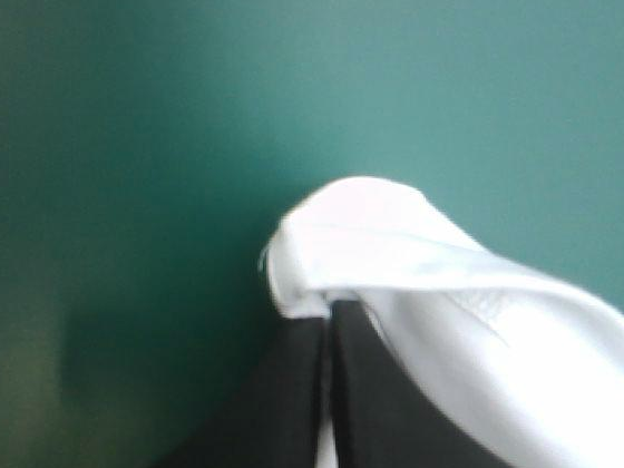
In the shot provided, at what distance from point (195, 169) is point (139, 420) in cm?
5.7

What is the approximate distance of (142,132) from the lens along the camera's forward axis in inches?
4.82

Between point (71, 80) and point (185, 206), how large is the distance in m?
0.037

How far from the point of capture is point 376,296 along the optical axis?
0.121 m

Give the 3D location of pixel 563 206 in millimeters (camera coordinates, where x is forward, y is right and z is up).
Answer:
(129, 59, 6)

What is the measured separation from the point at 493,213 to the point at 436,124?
25 mm

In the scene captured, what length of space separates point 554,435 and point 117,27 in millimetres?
134

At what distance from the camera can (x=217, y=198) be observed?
12.5 cm

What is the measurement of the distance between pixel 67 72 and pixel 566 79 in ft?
0.369

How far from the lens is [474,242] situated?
127 millimetres

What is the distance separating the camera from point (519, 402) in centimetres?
12.6

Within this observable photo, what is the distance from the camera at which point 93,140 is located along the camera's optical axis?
0.122 meters

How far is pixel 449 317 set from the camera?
0.123m

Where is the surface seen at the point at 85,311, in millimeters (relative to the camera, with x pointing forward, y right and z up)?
(126, -50, -17)

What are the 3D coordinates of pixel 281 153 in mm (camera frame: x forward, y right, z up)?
(124, -7, 18)

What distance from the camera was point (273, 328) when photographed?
128 millimetres

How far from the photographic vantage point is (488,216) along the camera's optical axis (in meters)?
0.128

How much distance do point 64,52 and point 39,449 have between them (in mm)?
87
